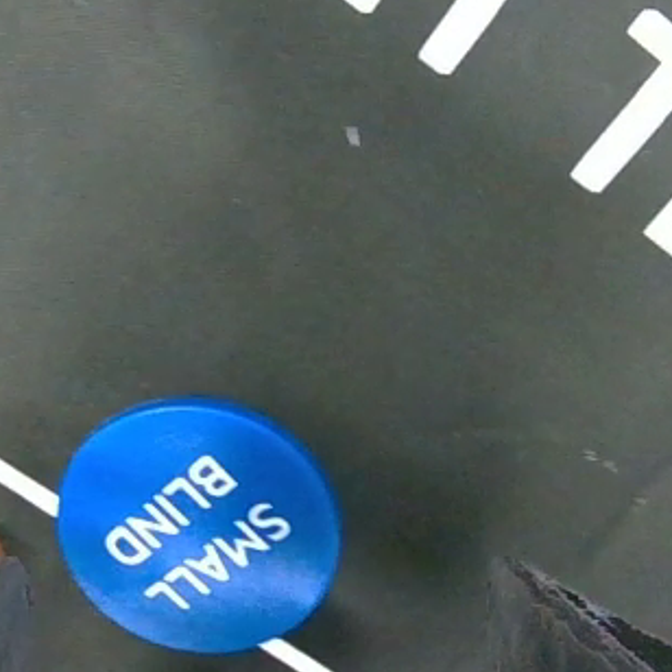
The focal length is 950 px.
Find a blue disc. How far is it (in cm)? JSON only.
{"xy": [199, 507], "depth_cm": 15.9}
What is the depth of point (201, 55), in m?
0.132
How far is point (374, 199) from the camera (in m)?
0.137
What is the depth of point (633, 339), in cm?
14.2
